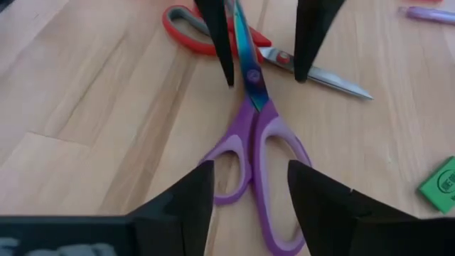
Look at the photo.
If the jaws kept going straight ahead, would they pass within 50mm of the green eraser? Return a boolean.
False
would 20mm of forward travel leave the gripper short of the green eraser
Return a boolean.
True
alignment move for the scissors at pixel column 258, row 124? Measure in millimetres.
10mm right, 3mm up.
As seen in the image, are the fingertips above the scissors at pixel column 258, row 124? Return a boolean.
False.
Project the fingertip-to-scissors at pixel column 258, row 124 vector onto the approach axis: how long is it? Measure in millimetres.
Approximately 54mm.
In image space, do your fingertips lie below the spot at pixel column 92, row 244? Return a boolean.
False.
